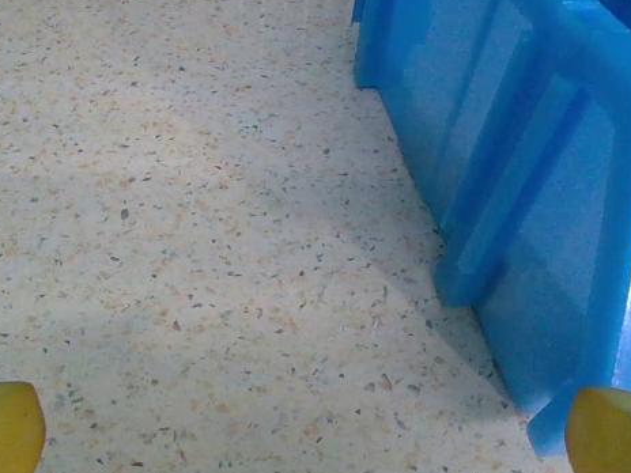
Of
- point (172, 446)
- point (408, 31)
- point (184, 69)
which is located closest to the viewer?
point (172, 446)

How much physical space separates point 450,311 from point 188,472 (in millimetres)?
106

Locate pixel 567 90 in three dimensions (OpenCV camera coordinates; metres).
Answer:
(0.056, -0.033, 0.119)

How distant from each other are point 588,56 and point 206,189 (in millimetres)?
155

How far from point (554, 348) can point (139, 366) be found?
0.125m

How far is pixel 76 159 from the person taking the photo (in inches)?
9.00

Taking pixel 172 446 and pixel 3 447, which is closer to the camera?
pixel 3 447

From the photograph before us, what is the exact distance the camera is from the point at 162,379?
0.170 m

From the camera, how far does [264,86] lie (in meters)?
0.276

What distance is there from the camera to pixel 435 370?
18.3cm

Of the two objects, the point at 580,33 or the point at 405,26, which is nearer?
the point at 580,33

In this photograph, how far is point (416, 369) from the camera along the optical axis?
0.599ft

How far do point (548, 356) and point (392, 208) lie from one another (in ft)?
0.318

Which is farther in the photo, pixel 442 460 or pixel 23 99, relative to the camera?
pixel 23 99

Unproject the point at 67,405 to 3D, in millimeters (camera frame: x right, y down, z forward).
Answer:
(-77, 52, 161)

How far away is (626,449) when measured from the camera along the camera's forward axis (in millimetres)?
80

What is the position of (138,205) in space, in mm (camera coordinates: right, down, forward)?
(-73, -13, 215)

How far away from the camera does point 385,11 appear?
24.0 centimetres

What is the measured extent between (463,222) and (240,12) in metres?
0.221

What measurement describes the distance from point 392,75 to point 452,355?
0.442ft

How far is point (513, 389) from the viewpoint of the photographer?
17.6 cm

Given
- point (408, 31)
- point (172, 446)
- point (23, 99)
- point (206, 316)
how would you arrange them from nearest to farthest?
point (172, 446) → point (206, 316) → point (408, 31) → point (23, 99)

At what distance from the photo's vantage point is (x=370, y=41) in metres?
0.256
